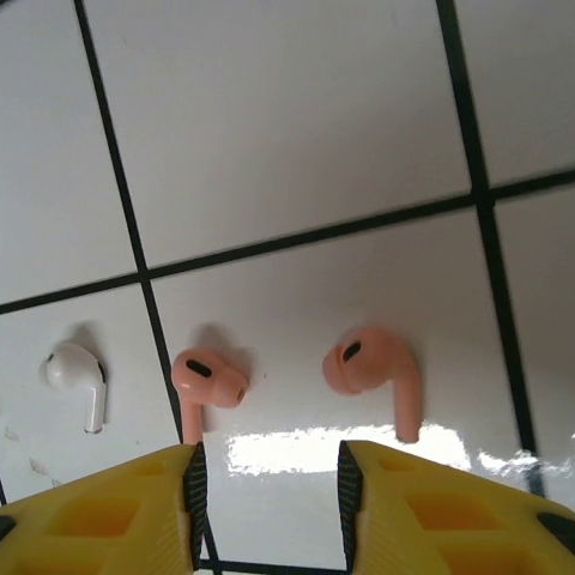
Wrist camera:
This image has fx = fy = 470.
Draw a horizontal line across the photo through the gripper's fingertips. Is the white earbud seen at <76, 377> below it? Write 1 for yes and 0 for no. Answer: 0.
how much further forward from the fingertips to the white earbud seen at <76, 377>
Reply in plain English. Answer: 6.0 cm more.
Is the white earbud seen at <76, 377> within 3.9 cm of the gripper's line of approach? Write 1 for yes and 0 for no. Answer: 0
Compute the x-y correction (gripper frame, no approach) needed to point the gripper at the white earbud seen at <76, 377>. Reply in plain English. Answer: It's 6.4 cm left and 2.4 cm down.
